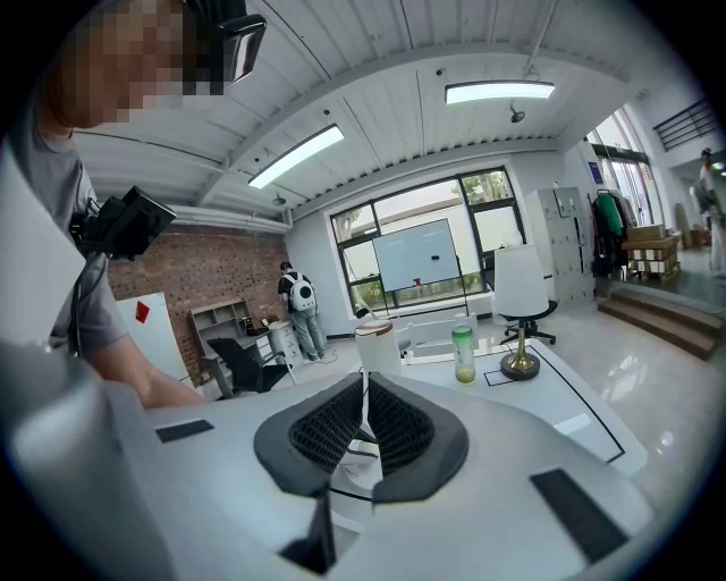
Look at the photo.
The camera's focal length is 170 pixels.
Query: Does pixel 411,234 sit beyond the 1.4m mark from the camera?
Result: Yes
Query: I'd like the distance from the camera to pixel 277,372. I need it in meters. Tell me briefly.
Result: Roughly 1.6m.
Query: I'm wondering how far pixel 441,353 is from pixel 225,371. I need it in meters. Tell me briefly.
Result: Close to 2.4m.
Query: At what distance from the camera does pixel 305,210 appear? I need it in meters. Tell me briefly.
Result: About 3.2m.
Query: please estimate depth for pixel 210,286
I need it in meters. Tell me briefly.
Result: Approximately 2.0m.
Query: Can you measure pixel 210,286 to pixel 318,295? I need it in meters. Tell me briefly.
Result: 2.0m
Query: Pixel 225,371 is how far from the camera? I need it in meters. Tell me briefly.
Result: The depth is 1.7m.
